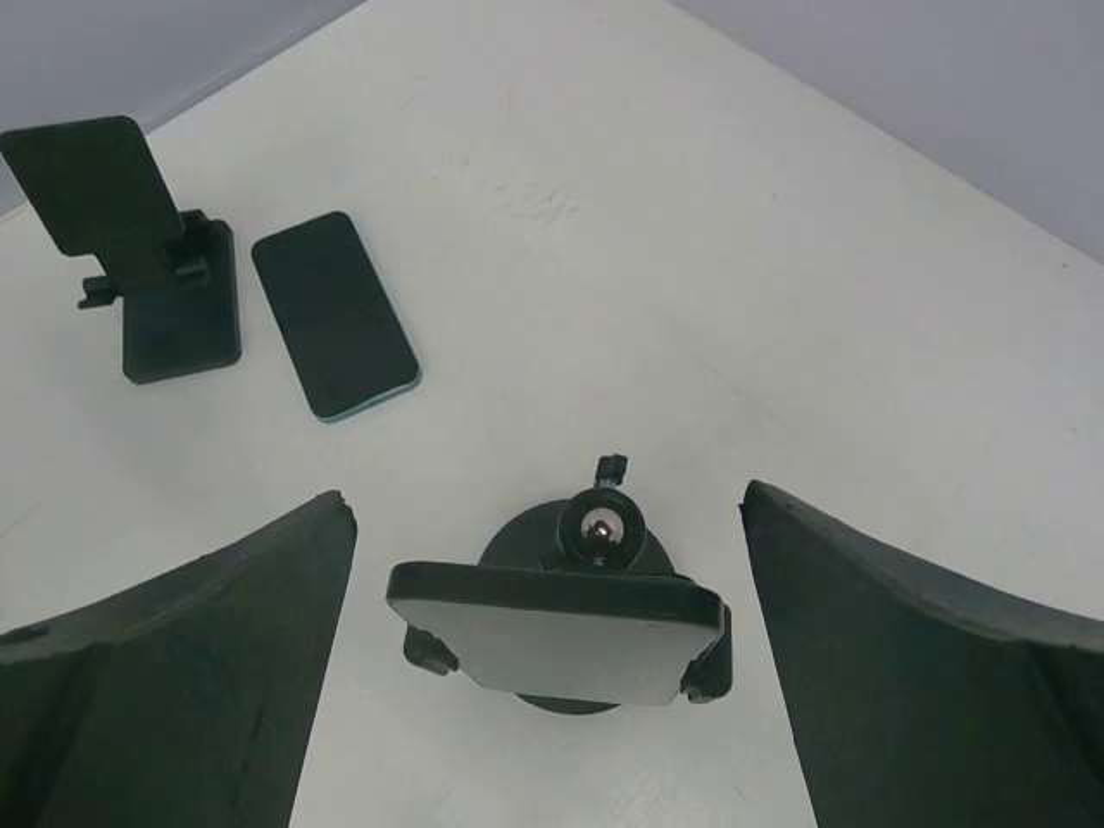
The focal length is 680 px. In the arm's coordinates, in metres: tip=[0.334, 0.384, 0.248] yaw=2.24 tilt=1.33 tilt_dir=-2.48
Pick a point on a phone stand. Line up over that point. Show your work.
Phone stand: pixel (601, 525)
Where the gripper would land: (546, 643)
Offset right in the picture ≈ 0.016 m
Offset up in the picture ≈ 0.013 m
Picture right, in the arm's axes = (cos(yaw), sin(yaw)) = (cos(2.24), sin(2.24)) = (-0.620, 0.784)
Picture up, in the arm's axes = (-sin(yaw), cos(yaw)) = (-0.784, -0.620)
Move = offset right × picture right + offset up × picture up = 0.016 × (-0.620, 0.784) + 0.013 × (-0.784, -0.620) = (-0.020, 0.004) m
New position = tip + move = (0.334, 0.384) + (-0.020, 0.004) = (0.314, 0.388) m
Distance to move = √((-0.020)² + 0.004²) = 0.02040 m
Lined up already (within 0.02 m)? 0.02040 ≥ 0.02, so no
